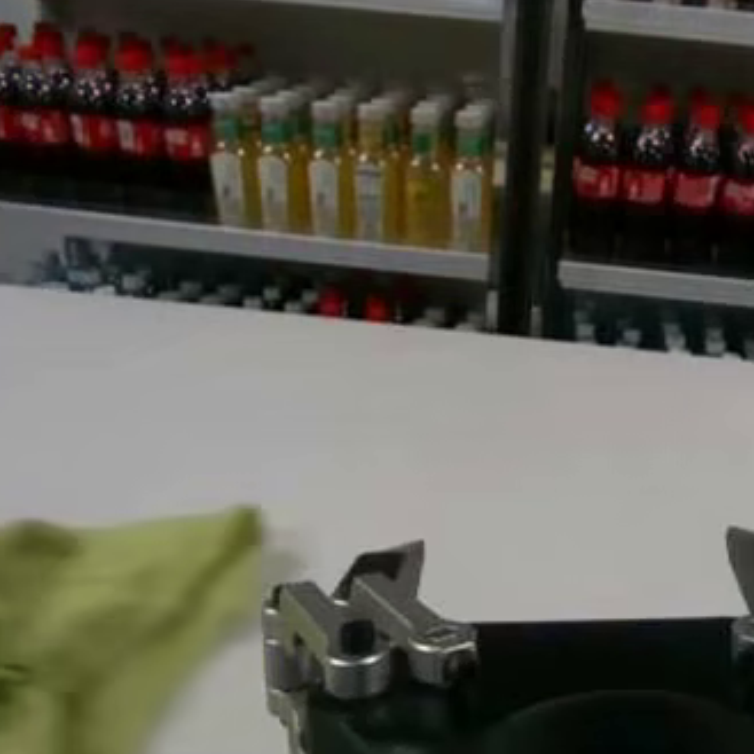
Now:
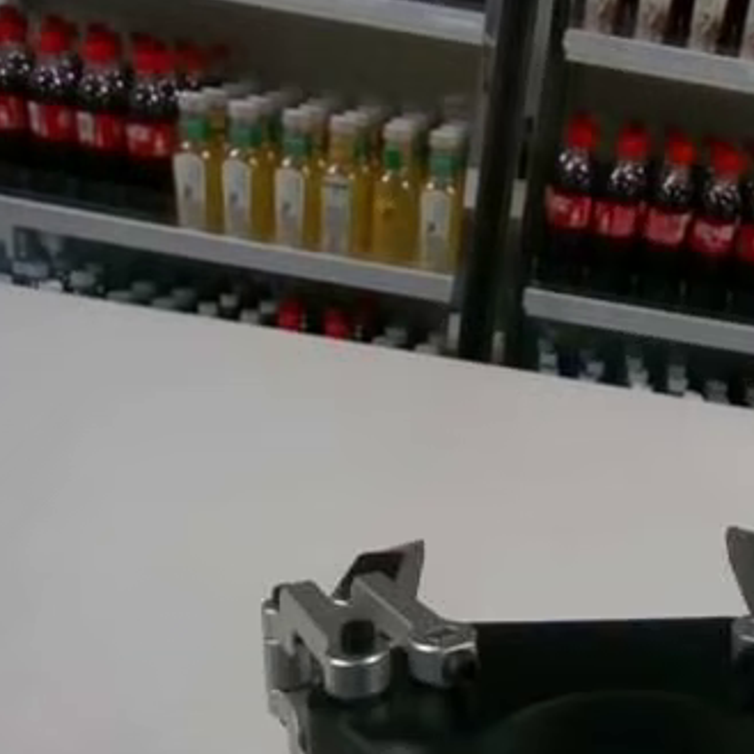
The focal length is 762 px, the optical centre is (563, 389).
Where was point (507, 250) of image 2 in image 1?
[539, 225]
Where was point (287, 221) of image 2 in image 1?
[323, 212]
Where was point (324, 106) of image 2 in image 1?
[351, 95]
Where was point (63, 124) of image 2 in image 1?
[104, 134]
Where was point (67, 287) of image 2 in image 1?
[120, 291]
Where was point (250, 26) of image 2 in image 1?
[273, 21]
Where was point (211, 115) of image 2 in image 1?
[244, 114]
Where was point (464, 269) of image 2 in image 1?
[497, 246]
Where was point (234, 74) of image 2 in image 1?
[262, 71]
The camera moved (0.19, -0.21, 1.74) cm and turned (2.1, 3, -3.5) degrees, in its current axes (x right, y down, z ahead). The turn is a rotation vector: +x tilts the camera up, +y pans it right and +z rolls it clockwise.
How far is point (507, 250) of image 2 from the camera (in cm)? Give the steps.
Match in image 1: (539, 225)
Lens distortion: small
Without the rotation = (539, 225) rotated by (-2.1, -3, 3.5) degrees = (508, 251)
Shift in x = 508 - 507 = 1 px, too small to triangulate
Depth ~ 100.7 cm
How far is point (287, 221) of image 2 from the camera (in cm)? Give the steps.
Match in image 1: (323, 212)
Lens distortion: small
Without the rotation = (323, 212) rotated by (-2.1, -3, 3.5) degrees = (291, 223)
Shift in x = 291 - 287 = 4 px, too small to triangulate
Depth ~ 110.7 cm
